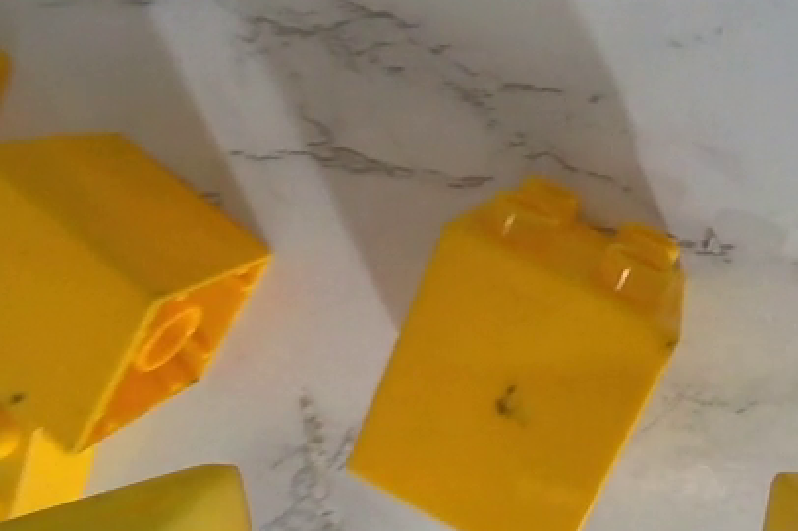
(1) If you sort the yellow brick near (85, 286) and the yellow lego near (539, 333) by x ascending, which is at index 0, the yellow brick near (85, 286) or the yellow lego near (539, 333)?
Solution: the yellow brick
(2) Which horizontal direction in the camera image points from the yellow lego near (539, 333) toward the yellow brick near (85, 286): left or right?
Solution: left
